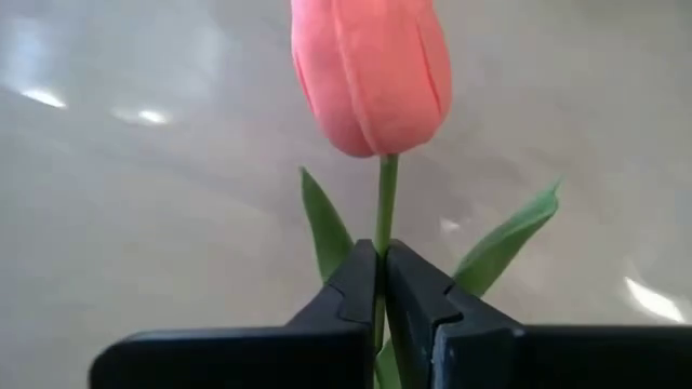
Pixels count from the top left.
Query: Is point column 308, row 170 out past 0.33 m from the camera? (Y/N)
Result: N.
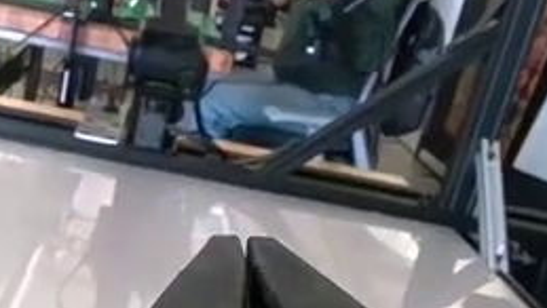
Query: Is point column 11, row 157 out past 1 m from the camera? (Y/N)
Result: N.
